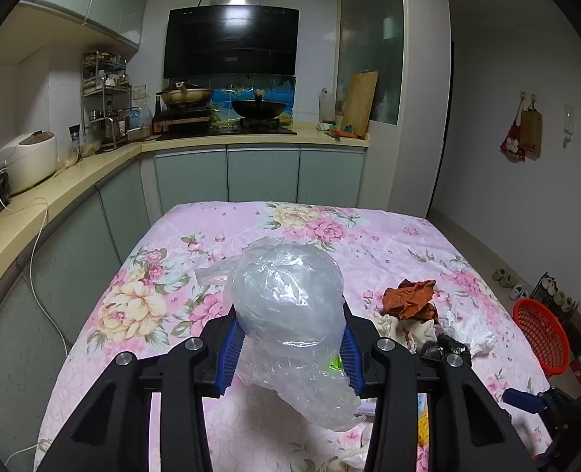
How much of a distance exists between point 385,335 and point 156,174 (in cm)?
117.4

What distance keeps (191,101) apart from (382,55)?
1043mm

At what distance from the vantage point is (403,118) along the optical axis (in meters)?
0.904

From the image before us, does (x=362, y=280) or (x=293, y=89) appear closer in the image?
(x=362, y=280)

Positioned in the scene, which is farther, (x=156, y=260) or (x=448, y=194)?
(x=448, y=194)

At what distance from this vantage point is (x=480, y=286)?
330 mm

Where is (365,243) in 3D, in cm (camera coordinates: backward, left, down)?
(-44.1, -14.3, 1.4)

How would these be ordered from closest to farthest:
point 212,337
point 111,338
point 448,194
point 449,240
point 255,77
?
point 212,337 → point 111,338 → point 255,77 → point 449,240 → point 448,194

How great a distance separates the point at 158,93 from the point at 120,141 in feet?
1.141

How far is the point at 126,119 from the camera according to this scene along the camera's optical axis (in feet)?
3.516

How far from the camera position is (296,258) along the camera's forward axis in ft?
0.321

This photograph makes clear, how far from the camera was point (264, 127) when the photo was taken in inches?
51.27

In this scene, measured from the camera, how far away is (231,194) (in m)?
1.182

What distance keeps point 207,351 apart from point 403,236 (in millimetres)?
490

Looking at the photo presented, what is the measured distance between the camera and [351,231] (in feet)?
1.544

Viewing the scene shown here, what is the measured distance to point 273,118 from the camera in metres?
1.305

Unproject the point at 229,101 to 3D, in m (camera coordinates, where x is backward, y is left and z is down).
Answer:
(-1.401, 0.411, -0.917)
